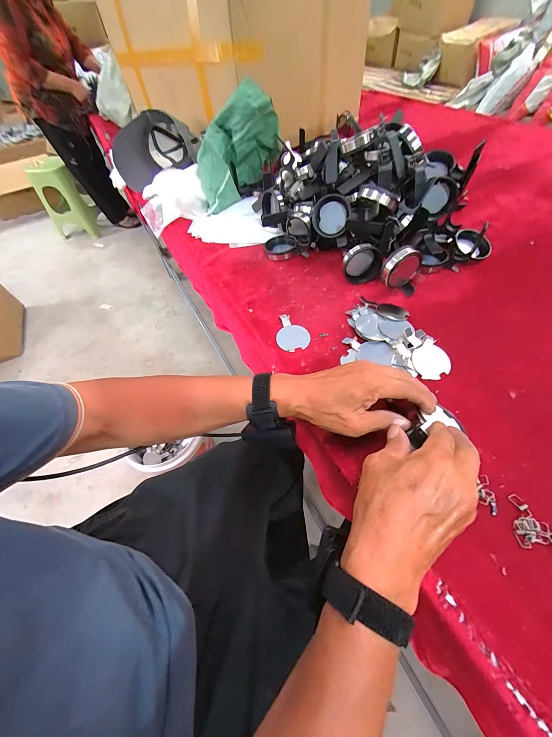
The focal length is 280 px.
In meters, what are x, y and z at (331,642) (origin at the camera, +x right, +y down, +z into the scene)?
(0.037, 0.183, 0.188)

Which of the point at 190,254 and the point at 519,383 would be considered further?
the point at 190,254

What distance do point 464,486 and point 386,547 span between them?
0.078 meters

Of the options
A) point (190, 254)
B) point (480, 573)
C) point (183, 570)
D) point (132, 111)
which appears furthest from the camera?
point (132, 111)

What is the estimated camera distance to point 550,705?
22.2cm

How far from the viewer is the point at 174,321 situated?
4.780 feet

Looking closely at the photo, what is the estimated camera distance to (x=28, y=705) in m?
0.194

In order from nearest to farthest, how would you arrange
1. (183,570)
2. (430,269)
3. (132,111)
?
(183,570), (430,269), (132,111)

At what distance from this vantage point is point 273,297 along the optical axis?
0.513 meters

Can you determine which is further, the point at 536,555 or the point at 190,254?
the point at 190,254

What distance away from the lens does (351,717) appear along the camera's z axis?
0.169 m

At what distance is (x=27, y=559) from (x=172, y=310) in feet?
4.537

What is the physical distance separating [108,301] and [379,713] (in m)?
1.911

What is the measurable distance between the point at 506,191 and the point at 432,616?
87.7 cm

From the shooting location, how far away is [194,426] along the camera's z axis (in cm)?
33.2

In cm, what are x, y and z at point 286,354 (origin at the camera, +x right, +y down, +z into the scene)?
(1.6, -2.2, 43.9)

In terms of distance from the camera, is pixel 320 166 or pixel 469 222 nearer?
pixel 320 166

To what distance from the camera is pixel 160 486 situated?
18.94 inches

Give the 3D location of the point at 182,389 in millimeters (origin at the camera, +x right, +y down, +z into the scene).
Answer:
(-109, 24, 327)

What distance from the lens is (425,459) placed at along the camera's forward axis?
232 millimetres

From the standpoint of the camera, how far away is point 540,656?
23.8 centimetres

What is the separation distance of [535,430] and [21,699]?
54.3 centimetres

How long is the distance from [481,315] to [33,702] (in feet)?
2.150
